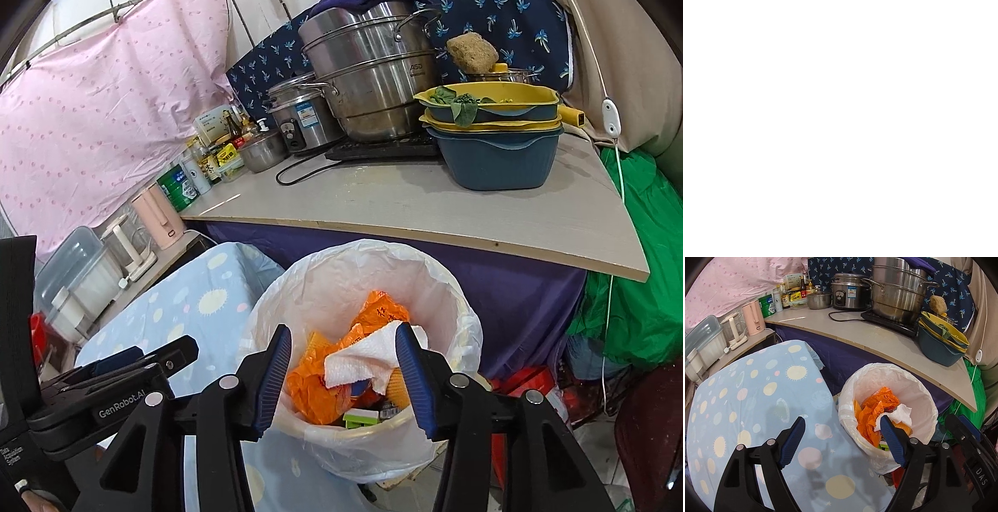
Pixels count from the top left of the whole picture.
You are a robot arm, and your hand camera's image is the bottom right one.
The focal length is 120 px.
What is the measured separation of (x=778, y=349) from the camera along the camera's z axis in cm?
41.8

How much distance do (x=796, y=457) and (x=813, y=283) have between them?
4.458 ft

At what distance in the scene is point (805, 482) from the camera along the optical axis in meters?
0.162

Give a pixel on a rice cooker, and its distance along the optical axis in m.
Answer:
(849,296), 0.576 m

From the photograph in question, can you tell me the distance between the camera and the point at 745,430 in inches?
8.20

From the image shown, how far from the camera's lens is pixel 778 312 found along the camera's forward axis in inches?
29.67

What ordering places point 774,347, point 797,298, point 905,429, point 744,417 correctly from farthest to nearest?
point 797,298 > point 774,347 > point 905,429 > point 744,417

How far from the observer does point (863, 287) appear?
54.1 cm

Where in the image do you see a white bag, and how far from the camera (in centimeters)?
[923,392], 27.4 centimeters

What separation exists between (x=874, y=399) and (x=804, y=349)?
0.307 m

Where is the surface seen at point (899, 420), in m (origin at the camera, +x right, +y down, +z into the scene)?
(0.151, 0.093, 0.282)

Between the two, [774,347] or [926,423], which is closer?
[926,423]

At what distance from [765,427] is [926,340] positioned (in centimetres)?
55.1

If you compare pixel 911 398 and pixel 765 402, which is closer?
pixel 765 402

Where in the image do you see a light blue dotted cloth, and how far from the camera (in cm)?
[743, 398], 26.7 cm

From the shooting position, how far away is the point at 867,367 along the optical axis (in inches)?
11.91

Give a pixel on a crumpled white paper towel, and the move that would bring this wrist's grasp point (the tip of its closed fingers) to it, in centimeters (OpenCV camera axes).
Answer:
(900, 414), offset (15.6, 4.5, 15.7)

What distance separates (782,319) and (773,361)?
0.421m

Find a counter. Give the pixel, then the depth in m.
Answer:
(890,339), 0.426 m

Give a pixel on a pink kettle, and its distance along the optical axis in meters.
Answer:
(753, 314), 0.521 meters

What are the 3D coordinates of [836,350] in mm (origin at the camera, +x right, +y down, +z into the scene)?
(-25, -164, 580)

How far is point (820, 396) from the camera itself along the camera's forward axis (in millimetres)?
296

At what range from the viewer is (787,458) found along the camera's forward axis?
0.206 ft
